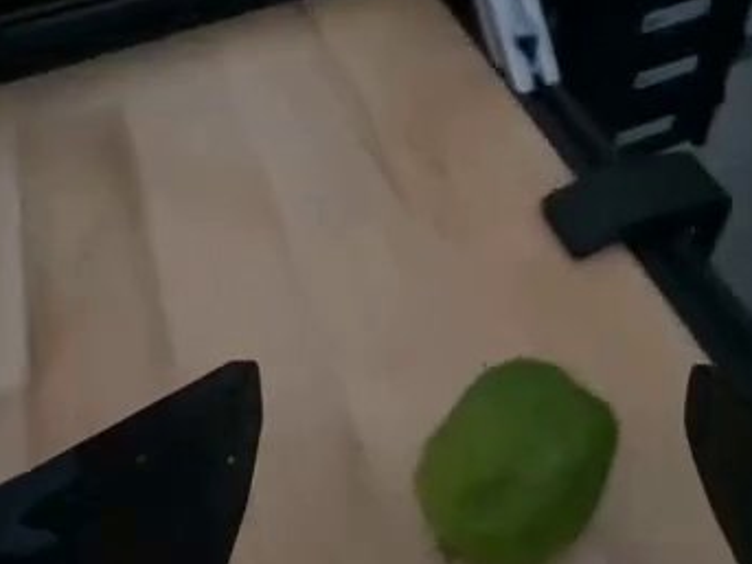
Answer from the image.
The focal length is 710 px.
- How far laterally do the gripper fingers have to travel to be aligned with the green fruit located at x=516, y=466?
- 1.0 centimetres to the right
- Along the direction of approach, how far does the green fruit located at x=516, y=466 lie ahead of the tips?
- roughly 3.5 centimetres
